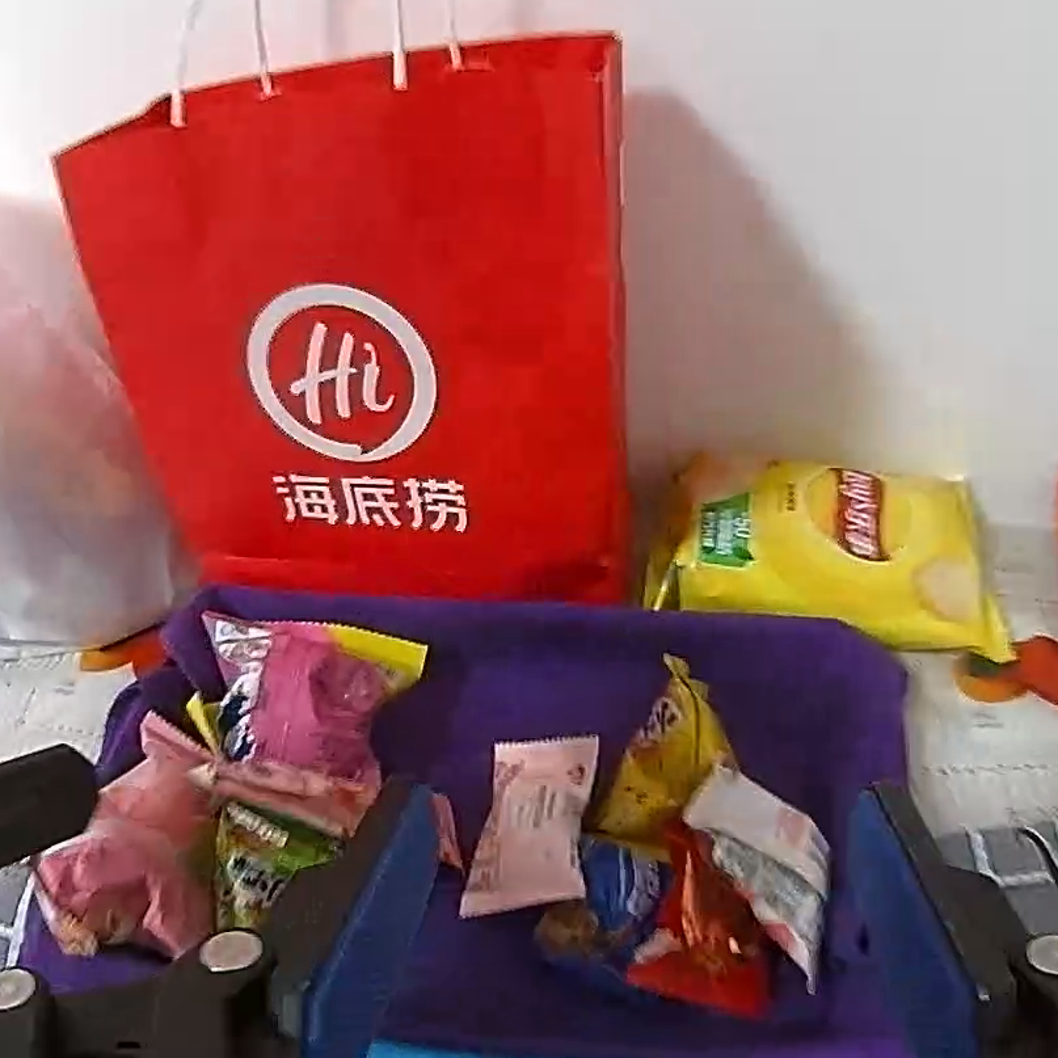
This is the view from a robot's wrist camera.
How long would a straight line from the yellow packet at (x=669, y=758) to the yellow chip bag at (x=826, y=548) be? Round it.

Just about 15cm.

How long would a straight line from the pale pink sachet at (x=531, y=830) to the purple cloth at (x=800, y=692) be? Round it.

Just about 14cm.

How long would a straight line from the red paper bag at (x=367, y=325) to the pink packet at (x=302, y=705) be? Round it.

Just about 15cm.

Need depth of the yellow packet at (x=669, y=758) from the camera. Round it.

Depth: 30cm.

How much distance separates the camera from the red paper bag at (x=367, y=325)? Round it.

Around 29cm.

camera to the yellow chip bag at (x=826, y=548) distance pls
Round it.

40cm, roughly.

